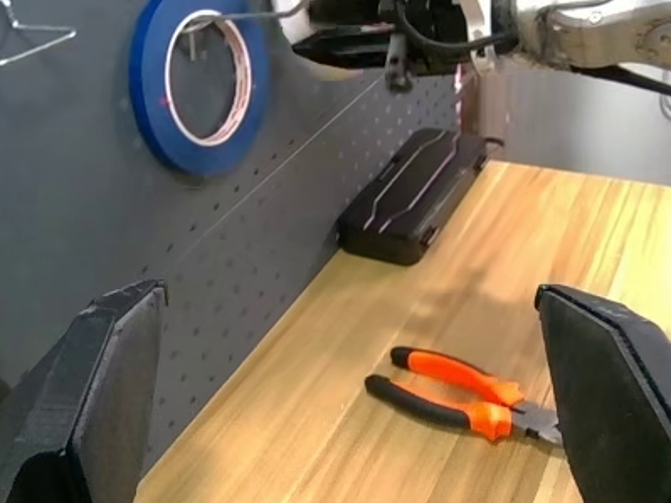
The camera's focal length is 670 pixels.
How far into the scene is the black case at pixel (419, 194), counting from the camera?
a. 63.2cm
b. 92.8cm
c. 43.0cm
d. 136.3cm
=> a
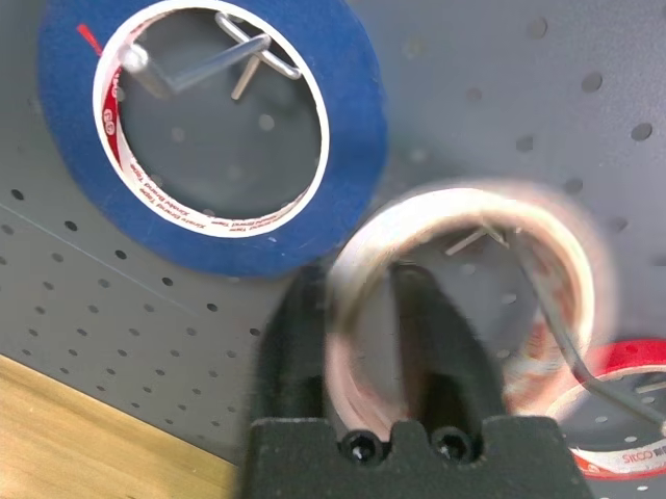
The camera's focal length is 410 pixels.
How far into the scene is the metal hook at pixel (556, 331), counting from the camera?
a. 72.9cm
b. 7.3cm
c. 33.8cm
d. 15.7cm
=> d
